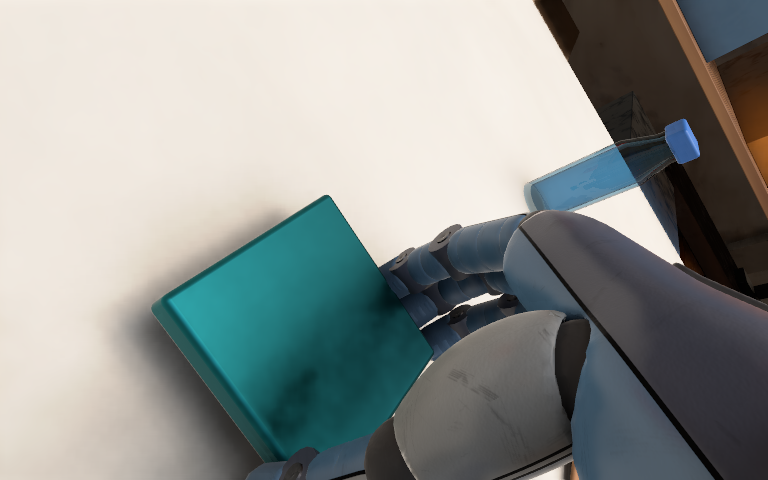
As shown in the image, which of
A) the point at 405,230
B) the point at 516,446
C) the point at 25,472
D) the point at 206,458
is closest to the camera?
the point at 516,446

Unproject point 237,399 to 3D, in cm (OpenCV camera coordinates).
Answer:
(-3.6, 3.9, 12.0)

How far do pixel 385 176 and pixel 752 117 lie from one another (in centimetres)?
116.3

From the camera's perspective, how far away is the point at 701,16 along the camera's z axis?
2.937 ft

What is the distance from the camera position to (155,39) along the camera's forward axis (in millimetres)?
164

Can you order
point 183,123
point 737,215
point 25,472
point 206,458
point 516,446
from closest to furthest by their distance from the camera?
point 516,446 → point 25,472 → point 206,458 → point 183,123 → point 737,215

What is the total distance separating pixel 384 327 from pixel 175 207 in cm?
7.6

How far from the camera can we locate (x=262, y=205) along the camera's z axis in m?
0.173

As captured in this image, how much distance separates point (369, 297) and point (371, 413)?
0.121 ft

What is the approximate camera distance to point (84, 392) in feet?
0.379

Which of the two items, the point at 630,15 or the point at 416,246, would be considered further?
the point at 630,15

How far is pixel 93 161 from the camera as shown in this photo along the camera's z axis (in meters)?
0.136

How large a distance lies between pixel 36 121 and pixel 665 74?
1993 millimetres

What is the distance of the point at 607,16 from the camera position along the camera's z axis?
1.679 metres

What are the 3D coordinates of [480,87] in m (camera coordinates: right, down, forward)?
(0.070, -0.111, 0.353)

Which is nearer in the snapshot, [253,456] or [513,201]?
[253,456]

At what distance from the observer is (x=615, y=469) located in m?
0.061

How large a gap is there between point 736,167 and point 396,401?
2101 mm

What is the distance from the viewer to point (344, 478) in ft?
0.315

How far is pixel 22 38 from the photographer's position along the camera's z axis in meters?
0.133

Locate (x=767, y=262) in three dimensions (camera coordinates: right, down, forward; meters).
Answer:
(1.485, 0.087, 1.875)

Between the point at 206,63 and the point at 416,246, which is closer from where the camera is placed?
the point at 206,63

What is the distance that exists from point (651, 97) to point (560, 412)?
2.014 m
